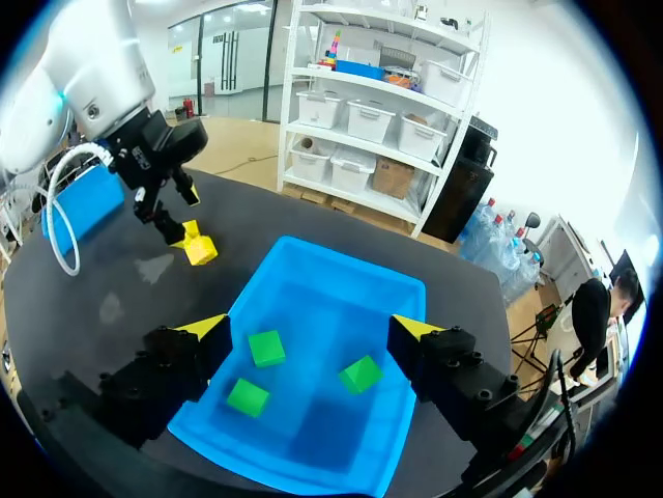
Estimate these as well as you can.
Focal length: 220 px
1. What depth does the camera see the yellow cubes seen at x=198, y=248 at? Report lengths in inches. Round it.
About 10in from the camera.
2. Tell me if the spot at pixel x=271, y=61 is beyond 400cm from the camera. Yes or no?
no
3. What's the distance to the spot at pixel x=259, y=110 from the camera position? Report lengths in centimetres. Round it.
Estimated at 280cm.
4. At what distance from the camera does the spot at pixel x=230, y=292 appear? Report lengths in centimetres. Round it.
I'd estimate 26cm.
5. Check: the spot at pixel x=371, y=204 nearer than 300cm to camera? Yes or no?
yes
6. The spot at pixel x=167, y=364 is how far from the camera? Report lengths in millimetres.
Estimated at 49mm.
